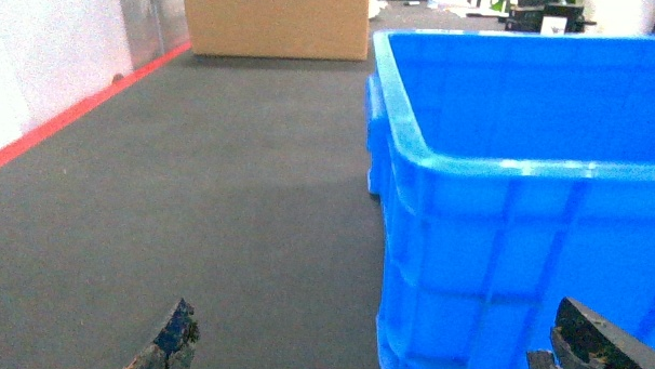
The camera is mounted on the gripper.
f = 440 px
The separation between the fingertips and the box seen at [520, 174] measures 12 cm.
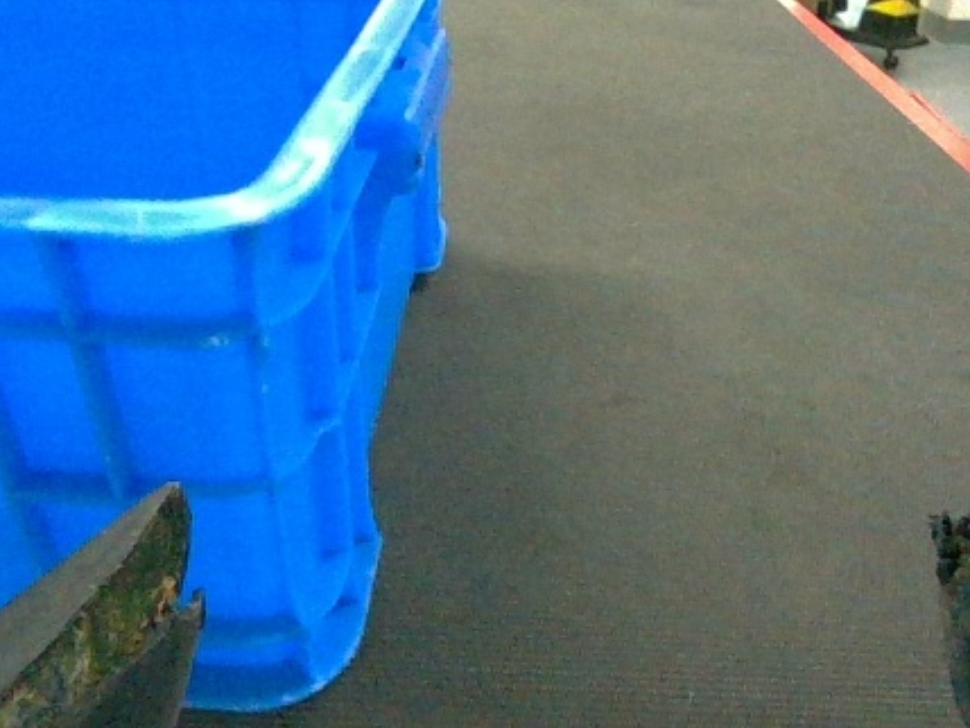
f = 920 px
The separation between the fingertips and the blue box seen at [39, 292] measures 14 cm.
